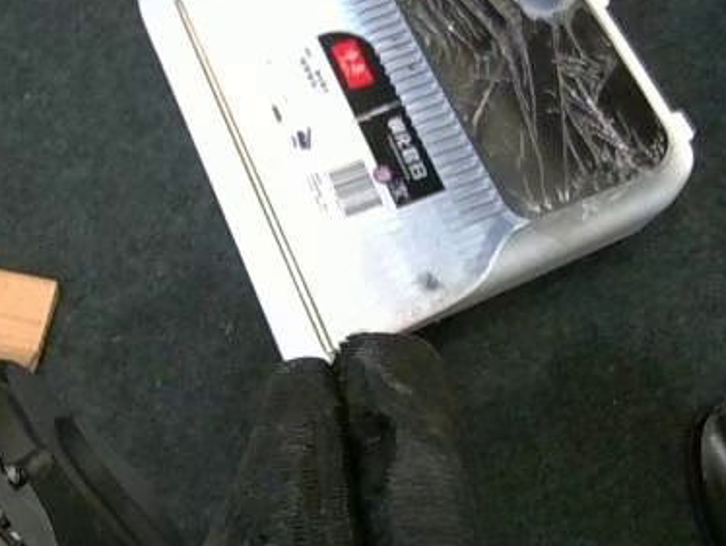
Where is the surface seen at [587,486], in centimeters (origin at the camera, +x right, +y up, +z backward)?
(12.3, -11.8, -45.2)

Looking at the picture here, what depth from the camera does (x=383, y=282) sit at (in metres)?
0.44

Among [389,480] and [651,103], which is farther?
[651,103]

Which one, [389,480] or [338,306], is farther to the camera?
[338,306]

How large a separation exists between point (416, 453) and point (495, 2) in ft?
1.27

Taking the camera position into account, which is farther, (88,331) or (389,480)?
(88,331)

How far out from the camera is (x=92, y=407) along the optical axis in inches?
16.61

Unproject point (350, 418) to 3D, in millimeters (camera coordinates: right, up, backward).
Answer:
(-1, -14, -79)

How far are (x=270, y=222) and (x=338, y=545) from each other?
39.0 cm

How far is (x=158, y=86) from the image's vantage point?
0.47m

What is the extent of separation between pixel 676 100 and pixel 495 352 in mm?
200

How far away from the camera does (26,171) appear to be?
452mm

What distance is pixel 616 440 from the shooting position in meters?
0.46

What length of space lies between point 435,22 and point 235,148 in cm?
13.5

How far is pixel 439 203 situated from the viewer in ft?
1.47

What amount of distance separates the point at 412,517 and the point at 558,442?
16.03 inches

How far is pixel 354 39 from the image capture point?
0.48m

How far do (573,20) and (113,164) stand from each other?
270 millimetres

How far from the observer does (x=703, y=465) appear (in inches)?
17.99

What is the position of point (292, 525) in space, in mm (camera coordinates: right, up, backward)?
(-6, -21, -65)

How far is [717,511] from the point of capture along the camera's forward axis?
1.478 ft
